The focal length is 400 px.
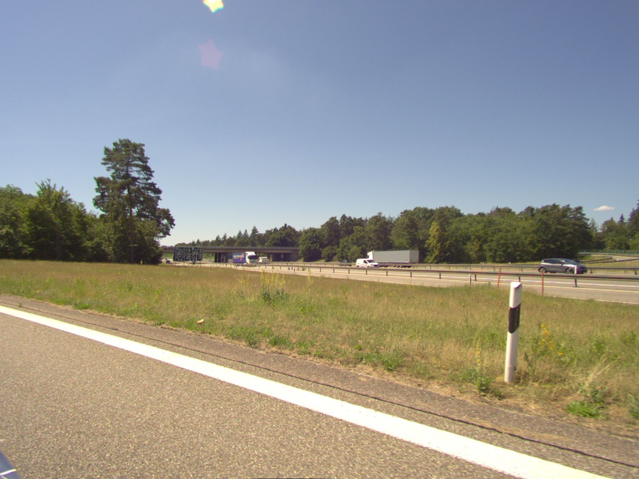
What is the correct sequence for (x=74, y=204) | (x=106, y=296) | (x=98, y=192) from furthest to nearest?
(x=98, y=192), (x=74, y=204), (x=106, y=296)

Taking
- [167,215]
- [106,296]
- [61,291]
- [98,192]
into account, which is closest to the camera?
[106,296]

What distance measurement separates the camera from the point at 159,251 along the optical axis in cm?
6136

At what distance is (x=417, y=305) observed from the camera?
10.3 meters

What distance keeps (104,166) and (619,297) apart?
56.3 meters

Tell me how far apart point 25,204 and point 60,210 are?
17.6 ft

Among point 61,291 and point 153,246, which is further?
point 153,246

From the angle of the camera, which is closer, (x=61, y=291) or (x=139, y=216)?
(x=61, y=291)

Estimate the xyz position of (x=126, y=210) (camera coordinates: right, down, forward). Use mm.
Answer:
(-29836, -4273, 59745)

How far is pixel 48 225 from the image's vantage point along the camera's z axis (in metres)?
46.9

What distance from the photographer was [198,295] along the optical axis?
10211 millimetres

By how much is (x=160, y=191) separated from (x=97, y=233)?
1118 centimetres

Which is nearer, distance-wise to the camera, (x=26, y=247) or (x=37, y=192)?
(x=26, y=247)

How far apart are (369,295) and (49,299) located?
933cm

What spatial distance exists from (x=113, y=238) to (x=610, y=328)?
5750 centimetres

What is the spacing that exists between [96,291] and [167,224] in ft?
205

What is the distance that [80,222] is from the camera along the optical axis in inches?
2196

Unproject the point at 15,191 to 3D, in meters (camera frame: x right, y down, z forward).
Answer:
(-41.96, -6.53, 52.29)

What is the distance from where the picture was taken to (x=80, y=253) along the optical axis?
4886 centimetres

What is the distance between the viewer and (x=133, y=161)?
175 feet

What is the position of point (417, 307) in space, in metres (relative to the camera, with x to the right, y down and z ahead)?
(2.33, 1.60, 9.77)

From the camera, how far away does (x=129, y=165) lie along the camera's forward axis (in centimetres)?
5172

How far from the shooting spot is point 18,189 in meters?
52.2
